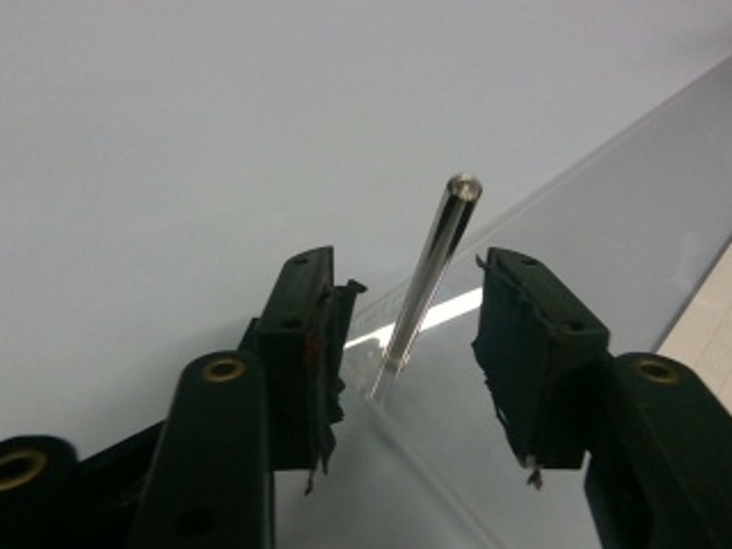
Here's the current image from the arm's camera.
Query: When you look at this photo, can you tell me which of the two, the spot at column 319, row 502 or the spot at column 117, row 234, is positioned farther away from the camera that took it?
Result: The spot at column 117, row 234.
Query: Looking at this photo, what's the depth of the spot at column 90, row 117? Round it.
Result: ~0.19 meters.
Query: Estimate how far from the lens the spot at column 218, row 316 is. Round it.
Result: ~0.14 meters.
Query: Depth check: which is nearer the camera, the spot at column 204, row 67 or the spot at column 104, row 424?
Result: The spot at column 104, row 424.
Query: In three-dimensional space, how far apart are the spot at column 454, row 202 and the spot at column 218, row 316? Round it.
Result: ~0.09 meters.
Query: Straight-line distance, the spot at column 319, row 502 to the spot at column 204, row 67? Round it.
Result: ~0.18 meters.
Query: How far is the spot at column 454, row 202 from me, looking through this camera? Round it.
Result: ~0.07 meters.
